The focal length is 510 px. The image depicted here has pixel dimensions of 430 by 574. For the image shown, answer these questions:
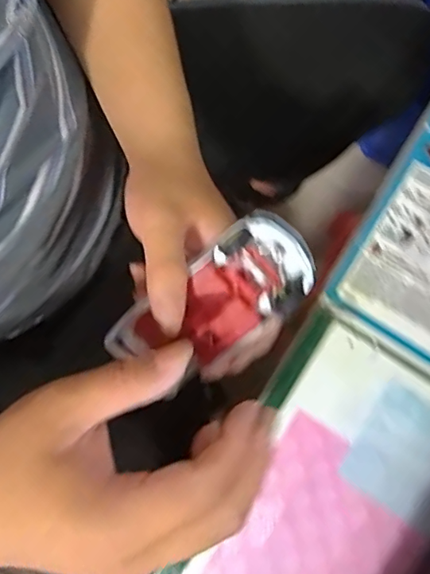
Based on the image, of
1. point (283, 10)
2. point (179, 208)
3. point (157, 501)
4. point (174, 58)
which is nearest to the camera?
point (157, 501)

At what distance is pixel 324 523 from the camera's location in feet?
1.143

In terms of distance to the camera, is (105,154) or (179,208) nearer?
(179,208)

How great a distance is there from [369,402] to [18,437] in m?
0.217

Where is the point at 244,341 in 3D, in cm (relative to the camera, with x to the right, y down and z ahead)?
(1.7, 2.9, 30.0)

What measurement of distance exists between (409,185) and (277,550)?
0.818 ft

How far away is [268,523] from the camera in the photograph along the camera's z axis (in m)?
0.348

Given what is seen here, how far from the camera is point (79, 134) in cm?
33.7

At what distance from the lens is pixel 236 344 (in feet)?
0.987

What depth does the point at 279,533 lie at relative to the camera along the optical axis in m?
0.349

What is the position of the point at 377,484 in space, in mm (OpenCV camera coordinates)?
(103, 121, 349)

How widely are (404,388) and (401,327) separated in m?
0.038

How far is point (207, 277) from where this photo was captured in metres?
0.285

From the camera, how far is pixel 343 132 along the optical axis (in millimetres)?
486

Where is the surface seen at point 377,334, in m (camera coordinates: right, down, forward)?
(0.108, 0.029, 0.348)

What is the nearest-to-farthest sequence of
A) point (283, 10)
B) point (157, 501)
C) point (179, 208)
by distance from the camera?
point (157, 501), point (179, 208), point (283, 10)

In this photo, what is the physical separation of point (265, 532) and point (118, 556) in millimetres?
146

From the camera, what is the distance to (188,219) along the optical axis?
0.287m

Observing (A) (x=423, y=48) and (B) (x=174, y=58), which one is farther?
(A) (x=423, y=48)

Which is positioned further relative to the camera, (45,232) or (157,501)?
(45,232)

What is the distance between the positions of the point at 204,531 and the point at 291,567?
143 mm

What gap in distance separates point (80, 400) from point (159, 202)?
0.108m

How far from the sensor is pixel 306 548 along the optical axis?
348mm
